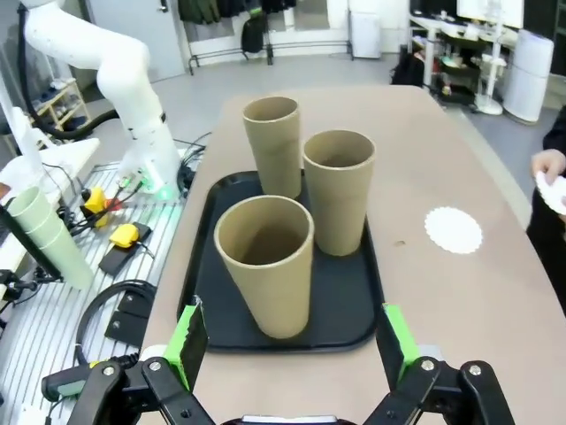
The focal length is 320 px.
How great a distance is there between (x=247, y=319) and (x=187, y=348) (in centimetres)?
28.8

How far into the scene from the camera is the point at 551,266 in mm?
497

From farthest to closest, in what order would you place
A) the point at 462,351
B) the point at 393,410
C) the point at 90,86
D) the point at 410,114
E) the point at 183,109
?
the point at 90,86
the point at 183,109
the point at 410,114
the point at 462,351
the point at 393,410

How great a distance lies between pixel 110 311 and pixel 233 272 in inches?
18.45

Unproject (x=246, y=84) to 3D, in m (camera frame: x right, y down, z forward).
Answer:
(-0.398, -1.457, 3.154)

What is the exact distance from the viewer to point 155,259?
672mm

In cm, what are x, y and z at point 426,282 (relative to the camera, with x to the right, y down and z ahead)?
(19.3, 8.1, 40.1)

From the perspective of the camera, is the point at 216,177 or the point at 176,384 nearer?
the point at 176,384

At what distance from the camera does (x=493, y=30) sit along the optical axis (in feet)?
6.83

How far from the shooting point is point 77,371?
0.44 meters

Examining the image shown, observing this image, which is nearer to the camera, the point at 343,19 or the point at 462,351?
the point at 462,351

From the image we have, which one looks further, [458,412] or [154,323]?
[154,323]

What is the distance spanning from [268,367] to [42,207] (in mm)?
502

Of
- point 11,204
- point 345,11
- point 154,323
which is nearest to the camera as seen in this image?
point 154,323

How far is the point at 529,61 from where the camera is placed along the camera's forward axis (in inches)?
74.64

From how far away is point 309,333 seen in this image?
37.0 cm

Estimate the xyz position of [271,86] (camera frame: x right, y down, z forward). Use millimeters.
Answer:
(-122, -1380, 3044)

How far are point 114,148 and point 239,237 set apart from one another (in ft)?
9.11

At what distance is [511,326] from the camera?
0.33 meters

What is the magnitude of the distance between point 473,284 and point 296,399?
11.06 inches

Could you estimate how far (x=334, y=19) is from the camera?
335.4 centimetres

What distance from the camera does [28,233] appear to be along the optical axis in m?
0.47

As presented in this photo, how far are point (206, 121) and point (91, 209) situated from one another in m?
2.11
